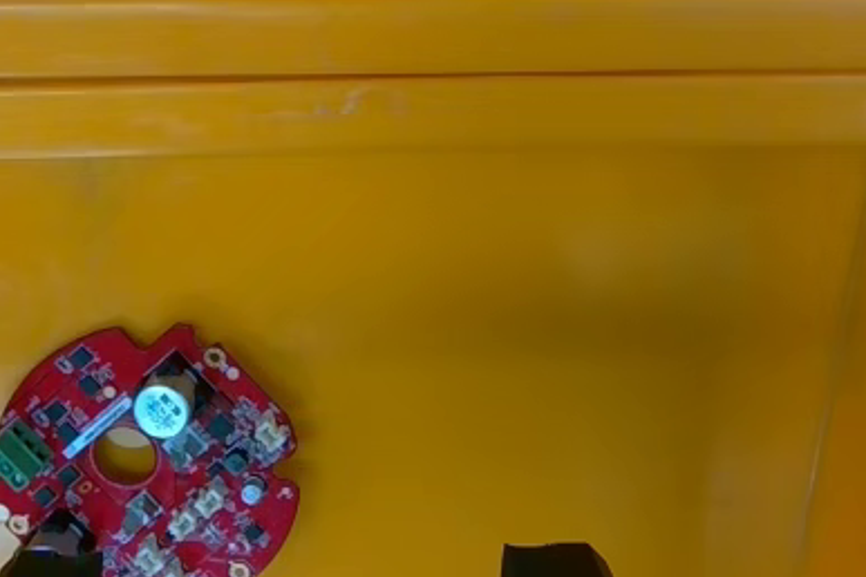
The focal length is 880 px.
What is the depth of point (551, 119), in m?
0.176
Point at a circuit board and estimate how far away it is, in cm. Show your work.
Position in the image: (213, 506)
Endpoints: (24, 381), (281, 544)
Size in pixels = sqrt((281 - 24)^2 + (544 - 381)^2) = 304 px
True size: about 9.1 cm
Depth = focal length * true size / size in pixels = 880 * 9.1 / 304 = 26.3 cm
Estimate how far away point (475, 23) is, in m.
0.170
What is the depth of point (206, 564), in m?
0.265
